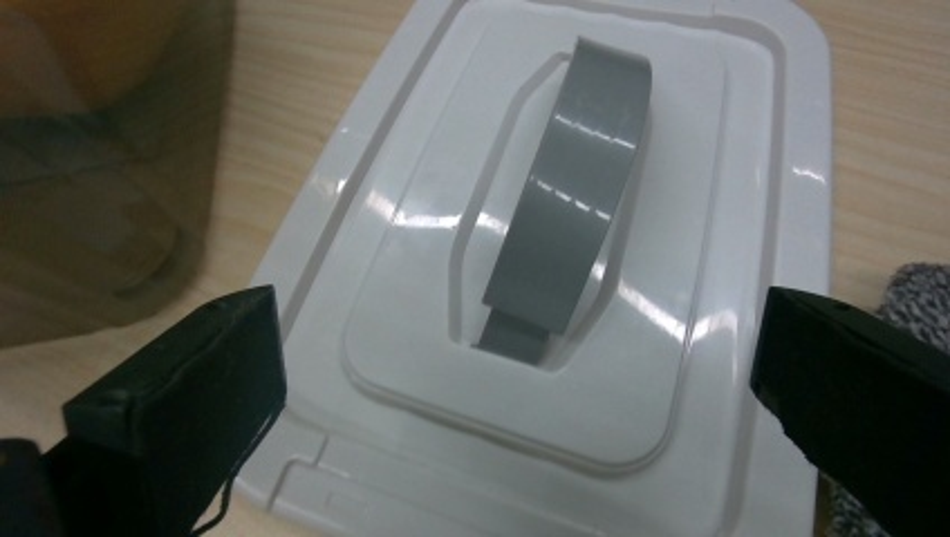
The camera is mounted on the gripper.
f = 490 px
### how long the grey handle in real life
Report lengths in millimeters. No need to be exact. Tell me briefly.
Approximately 99 millimetres.

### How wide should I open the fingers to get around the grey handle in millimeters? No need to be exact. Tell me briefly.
Probably around 24 millimetres.

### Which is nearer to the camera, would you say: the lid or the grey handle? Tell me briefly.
Pretty sure it's the grey handle.

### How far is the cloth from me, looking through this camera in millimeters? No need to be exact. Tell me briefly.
It's roughly 129 millimetres from the lens.

